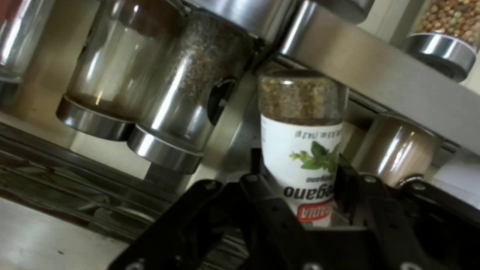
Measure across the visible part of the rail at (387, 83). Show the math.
True span ≈ 2.4 cm
Edge pixels: (378, 103), (402, 52)
Span in the image = √((402 - 378)² + (103 - 52)²) = 56 px
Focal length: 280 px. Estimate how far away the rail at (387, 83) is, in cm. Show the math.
Distance from the camera = focal length × true span / span in the image = 280 × 2.4 / 56 = 12.0 cm
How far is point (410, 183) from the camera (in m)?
0.121
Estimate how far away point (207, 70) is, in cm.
15.2
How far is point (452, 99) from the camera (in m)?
0.127
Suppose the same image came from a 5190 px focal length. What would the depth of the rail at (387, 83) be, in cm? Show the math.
Distance from the camera = focal length × true span / span in the image = 5190 × 2.4 / 56 = 222.4 cm
